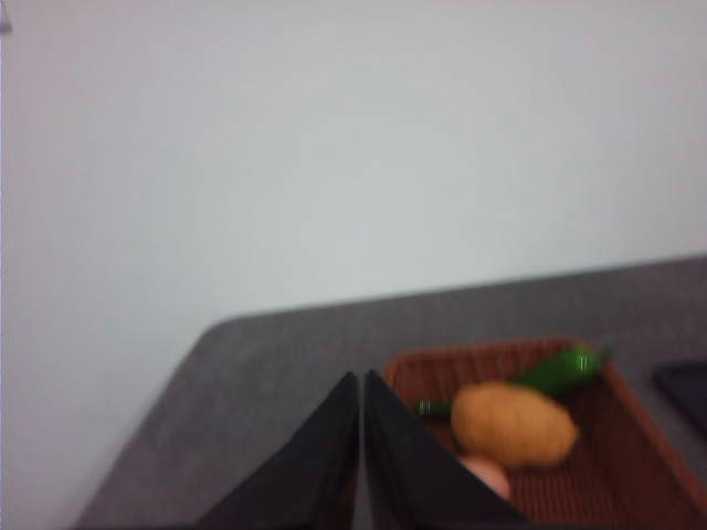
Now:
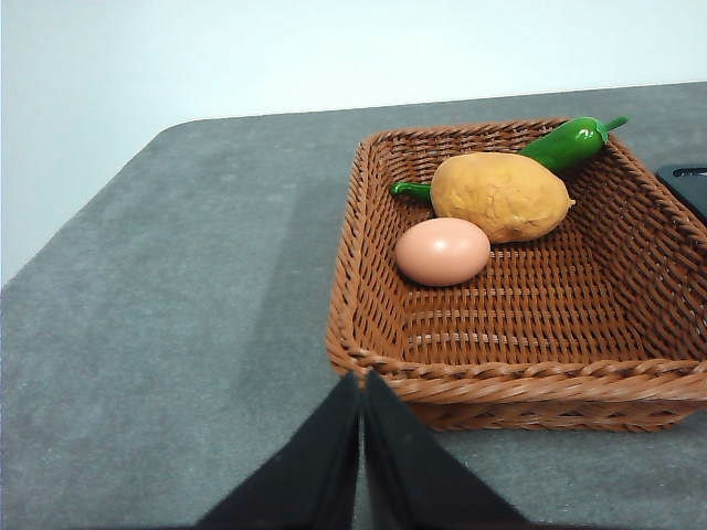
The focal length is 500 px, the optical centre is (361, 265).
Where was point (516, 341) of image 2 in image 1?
out of view
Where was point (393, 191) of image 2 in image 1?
[419, 411]
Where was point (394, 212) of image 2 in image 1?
hidden
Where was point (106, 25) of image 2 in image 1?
[160, 246]
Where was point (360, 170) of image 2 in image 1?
hidden
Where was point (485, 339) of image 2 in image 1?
out of view
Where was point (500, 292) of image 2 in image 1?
out of view
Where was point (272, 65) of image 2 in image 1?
[301, 268]
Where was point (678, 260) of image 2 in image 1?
[674, 507]
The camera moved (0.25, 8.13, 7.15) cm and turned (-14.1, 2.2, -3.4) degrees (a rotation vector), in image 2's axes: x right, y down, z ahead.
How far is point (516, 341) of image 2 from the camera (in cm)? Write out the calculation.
In image 1: out of view, so can't triangulate
Depth ≈ 27.9 cm
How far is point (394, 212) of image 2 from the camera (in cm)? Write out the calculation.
In image 1: hidden, so can't triangulate
Depth ≈ 38.8 cm
